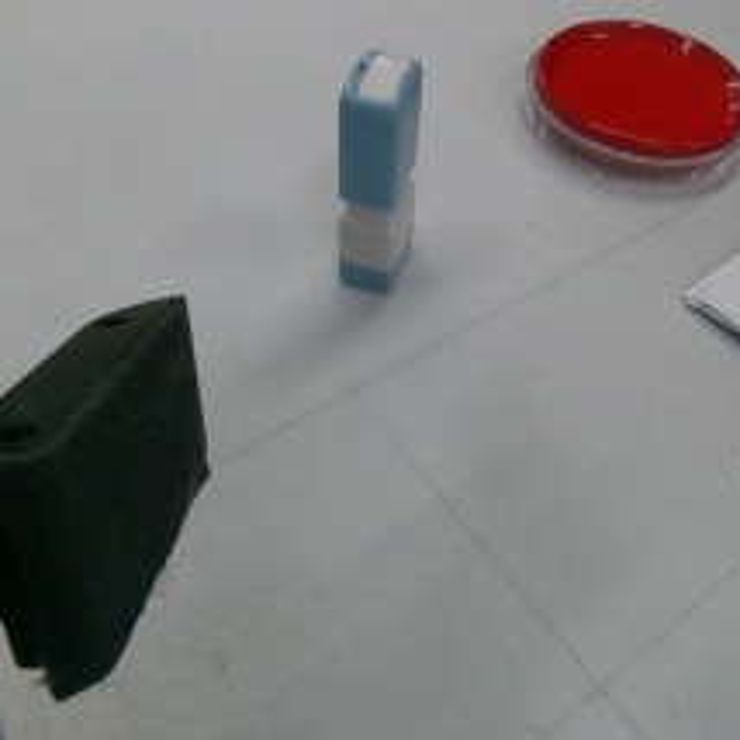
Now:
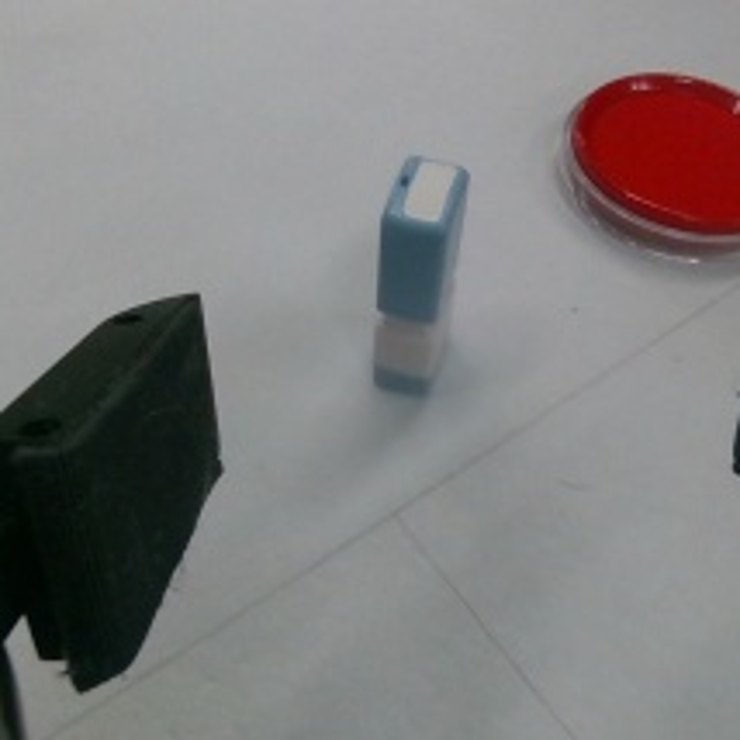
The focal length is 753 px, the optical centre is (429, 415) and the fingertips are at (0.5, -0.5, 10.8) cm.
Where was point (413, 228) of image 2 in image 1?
[367, 107]
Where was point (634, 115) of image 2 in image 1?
[592, 57]
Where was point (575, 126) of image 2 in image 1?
[537, 66]
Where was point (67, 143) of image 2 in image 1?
[62, 75]
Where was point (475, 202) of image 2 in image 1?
[442, 131]
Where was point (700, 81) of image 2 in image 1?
[650, 25]
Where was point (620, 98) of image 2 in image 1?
[579, 43]
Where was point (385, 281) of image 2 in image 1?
[345, 168]
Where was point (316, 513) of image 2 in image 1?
[281, 388]
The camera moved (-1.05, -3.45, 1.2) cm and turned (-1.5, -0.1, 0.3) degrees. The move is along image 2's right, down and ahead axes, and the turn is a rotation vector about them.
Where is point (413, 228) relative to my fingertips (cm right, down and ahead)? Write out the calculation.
Match in image 1: (367, 107)
Lens distortion: small
Corrected for the turn = (367, 107) rotated by (1.5, 0.1, -0.3) degrees = (366, 84)
Shift in y = 84 - 228 = -144 px
Pixels from centre = 84 - 415 = -331 px
Depth = (focal length * move down - pixels from centre * move ahead) / shift = (753 * (-3.45) - (-331) * 1.2) / (-144) = (-2597.85 - (-397.2)) / (-144) = -2200.65 / (-144) = 15.3 cm
Right of the camera = (x - centre x) * depth / focal length = (413 - 429) * 15.3 / 753 = -0.3 cm
Down from the camera = (y - centre y) * depth / focal length = (228 - 415) * 15.3 / 753 = -3.8 cm
From the fingertips = (right, down, depth) - fingertips = (-0.3, -3.8, 15.3) - (0.5, -0.5, 10.8) = (-0.8, -3.3, 4.5) cm
Between the fingers? no
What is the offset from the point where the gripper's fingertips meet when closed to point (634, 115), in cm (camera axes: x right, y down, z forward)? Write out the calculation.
Match in image 1: (592, 57)
Lens distortion: small
Corrected for the turn = (592, 57) rotated by (1.5, 0.1, -0.3) degrees = (594, 32)
Shift in y = 32 - 115 = -83 px
Pixels from centre = 32 - 415 = -383 px
Depth = (focal length * move down - pixels from centre * move ahead) / shift = (753 * (-3.45) - (-383) * 1.2) / (-83) = (-2597.85 - (-459.6)) / (-83) = -2138.25 / (-83) = 25.8 cm
Right of the camera = (x - centre x) * depth / focal length = (634 - 429) * 25.8 / 753 = 7.0 cm
Down from the camera = (y - centre y) * depth / focal length = (115 - 415) * 25.8 / 753 = -10.3 cm
From the fingertips = (right, down, depth) - fingertips = (7.0, -10.3, 25.8) - (0.5, -0.5, 10.8) = (6.5, -9.8, 15.0) cm
Between the fingers? no
